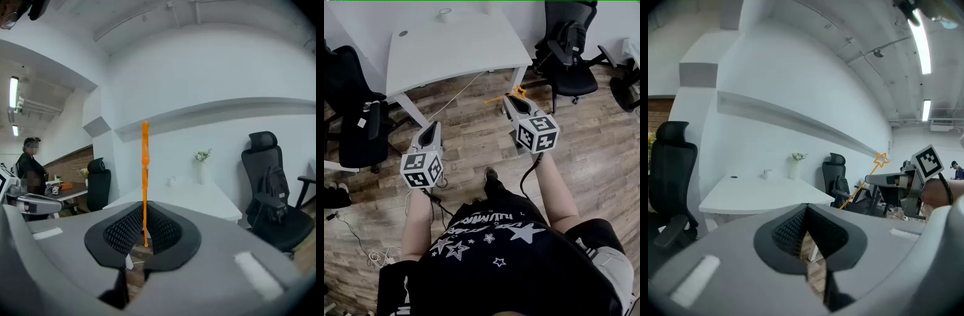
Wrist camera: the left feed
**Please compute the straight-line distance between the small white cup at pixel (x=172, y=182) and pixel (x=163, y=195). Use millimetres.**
199 mm

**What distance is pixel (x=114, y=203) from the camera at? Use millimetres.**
627 mm

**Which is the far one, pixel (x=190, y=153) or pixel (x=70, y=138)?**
pixel (x=70, y=138)

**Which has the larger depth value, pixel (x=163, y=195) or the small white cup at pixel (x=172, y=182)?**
the small white cup at pixel (x=172, y=182)

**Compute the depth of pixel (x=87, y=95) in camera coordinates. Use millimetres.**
993 mm

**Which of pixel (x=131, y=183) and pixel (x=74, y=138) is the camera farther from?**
pixel (x=74, y=138)

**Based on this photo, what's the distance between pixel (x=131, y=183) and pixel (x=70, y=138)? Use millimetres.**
1824 mm

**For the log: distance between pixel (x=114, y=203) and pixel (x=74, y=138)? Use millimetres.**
1781 mm

